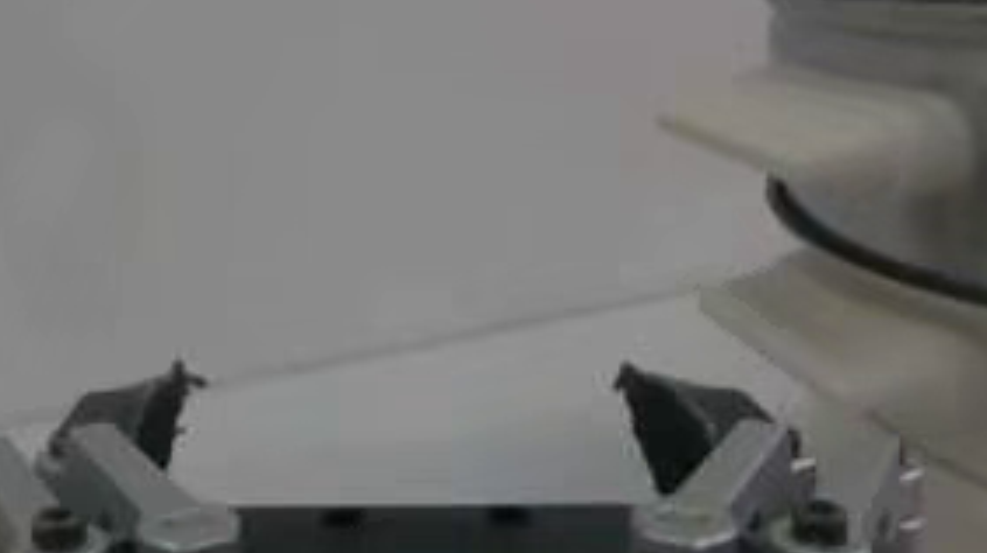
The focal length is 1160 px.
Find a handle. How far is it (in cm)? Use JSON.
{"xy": [834, 134], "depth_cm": 27.9}
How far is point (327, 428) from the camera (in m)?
0.60
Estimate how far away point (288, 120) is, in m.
0.66
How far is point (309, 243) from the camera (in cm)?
67.6
